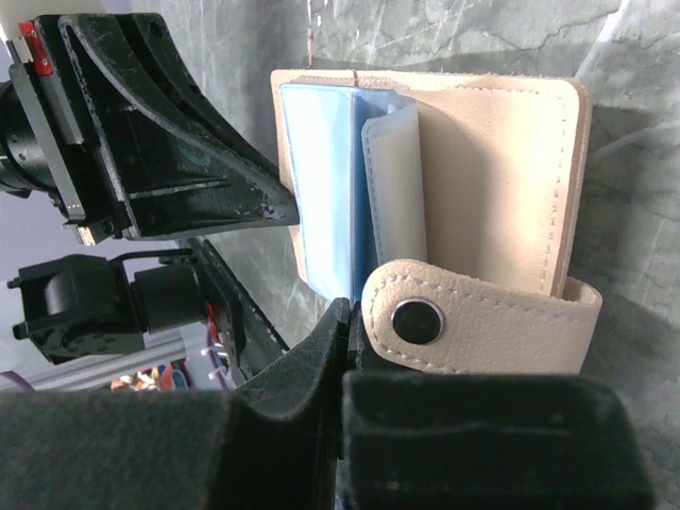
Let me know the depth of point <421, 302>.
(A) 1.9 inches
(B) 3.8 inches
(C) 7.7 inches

B

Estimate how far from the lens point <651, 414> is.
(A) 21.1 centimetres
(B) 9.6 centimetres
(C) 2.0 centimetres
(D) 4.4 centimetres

B

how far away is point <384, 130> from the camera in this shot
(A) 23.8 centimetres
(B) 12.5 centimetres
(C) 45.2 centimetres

B

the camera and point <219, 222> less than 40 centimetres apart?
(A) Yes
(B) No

A

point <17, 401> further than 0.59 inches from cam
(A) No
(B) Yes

B

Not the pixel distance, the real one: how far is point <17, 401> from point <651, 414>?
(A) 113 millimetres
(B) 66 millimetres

A

